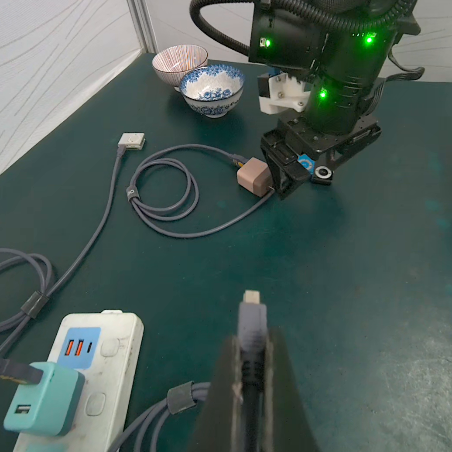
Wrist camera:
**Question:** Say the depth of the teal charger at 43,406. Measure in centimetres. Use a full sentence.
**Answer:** The depth of the teal charger at 43,406 is 21.5 cm.

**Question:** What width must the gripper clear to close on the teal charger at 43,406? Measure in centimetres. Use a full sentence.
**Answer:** The teal charger at 43,406 has a width of 4.8 cm.

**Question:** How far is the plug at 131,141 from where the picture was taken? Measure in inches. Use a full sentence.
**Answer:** The camera sees the plug at 131,141 at a depth of 20.0 in.

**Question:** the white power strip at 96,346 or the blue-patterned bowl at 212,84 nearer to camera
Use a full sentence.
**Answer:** The white power strip at 96,346 and the blue-patterned bowl at 212,84 differ in depth, and the closer of them is the white power strip.

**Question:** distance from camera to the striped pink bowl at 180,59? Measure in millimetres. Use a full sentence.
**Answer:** Along the camera's viewing axis, the striped pink bowl at 180,59 is 626 mm out.

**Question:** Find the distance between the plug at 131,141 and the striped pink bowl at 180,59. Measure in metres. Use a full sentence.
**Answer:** The actual distance between the plug at 131,141 and the striped pink bowl at 180,59 is close to 0.224 m.

